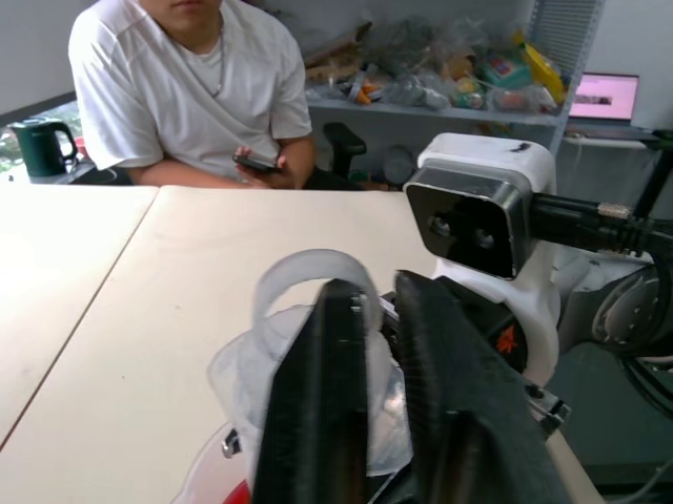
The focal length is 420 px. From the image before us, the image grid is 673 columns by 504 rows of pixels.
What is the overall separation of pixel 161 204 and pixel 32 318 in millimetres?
247

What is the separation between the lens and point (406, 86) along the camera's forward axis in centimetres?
144.9

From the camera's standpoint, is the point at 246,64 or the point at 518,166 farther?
the point at 246,64

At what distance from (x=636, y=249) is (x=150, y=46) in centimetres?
87.0

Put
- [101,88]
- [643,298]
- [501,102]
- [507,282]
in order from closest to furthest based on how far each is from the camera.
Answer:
[507,282] < [643,298] < [101,88] < [501,102]

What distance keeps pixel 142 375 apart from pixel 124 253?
0.192 meters

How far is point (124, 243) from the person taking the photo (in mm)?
477

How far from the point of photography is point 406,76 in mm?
1476

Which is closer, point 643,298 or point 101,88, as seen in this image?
point 643,298

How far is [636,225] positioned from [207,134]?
86.5cm

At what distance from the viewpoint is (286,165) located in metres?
0.881

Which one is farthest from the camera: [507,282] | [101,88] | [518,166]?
[101,88]

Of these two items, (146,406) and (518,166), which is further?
(146,406)

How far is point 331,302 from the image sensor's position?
85mm

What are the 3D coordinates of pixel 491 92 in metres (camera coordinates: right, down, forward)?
(0.546, -0.571, 1.456)

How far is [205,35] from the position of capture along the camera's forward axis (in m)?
0.787

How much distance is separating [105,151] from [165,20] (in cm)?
28.0

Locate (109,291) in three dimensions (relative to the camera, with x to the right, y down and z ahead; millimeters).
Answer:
(-222, 37, 400)

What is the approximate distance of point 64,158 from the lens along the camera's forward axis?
1.374m

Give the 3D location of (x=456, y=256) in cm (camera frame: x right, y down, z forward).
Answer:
(4.6, 0.1, 16.0)

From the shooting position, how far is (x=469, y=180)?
0.136m

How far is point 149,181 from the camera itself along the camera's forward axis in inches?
34.05
